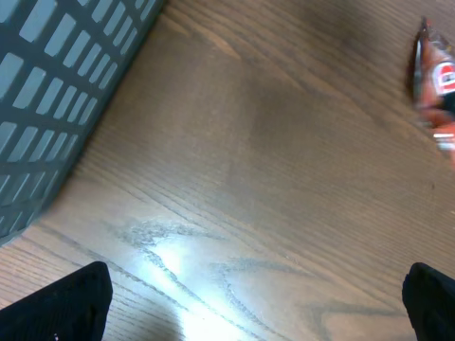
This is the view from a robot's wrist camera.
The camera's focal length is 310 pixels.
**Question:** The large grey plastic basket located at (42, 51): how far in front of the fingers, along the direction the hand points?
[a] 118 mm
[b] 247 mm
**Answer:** a

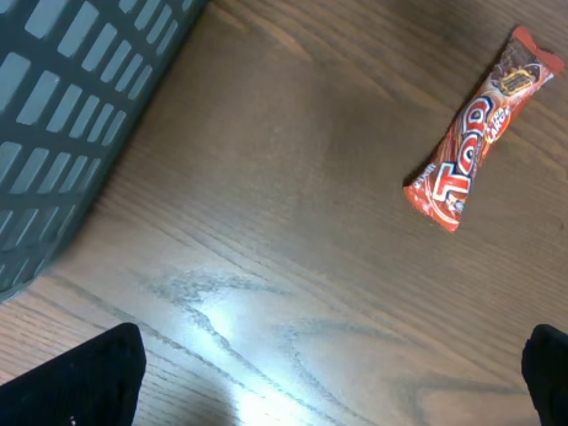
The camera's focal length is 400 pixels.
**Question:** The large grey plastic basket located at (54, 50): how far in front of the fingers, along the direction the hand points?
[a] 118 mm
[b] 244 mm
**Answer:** a

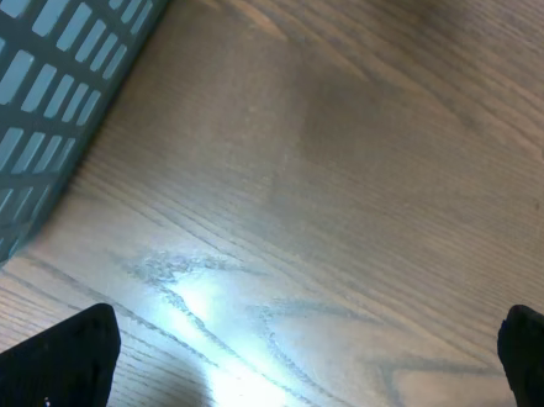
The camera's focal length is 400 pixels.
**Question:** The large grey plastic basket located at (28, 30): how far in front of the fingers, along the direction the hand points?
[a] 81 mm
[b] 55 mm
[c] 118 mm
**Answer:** c

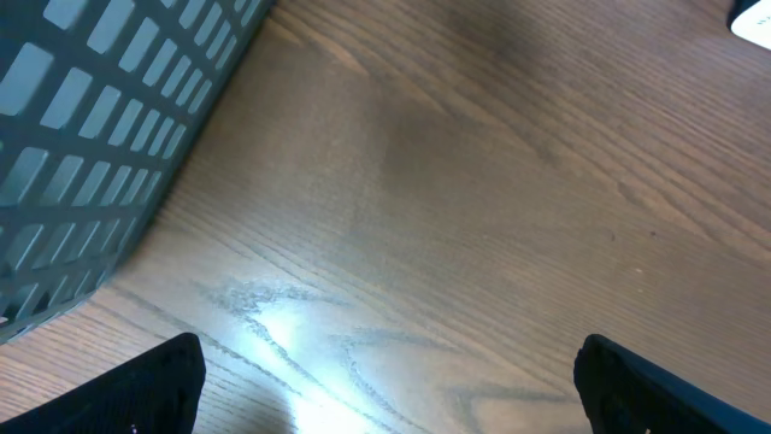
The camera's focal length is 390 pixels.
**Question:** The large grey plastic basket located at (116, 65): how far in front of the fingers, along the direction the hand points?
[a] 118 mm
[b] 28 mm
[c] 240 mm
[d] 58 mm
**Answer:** a

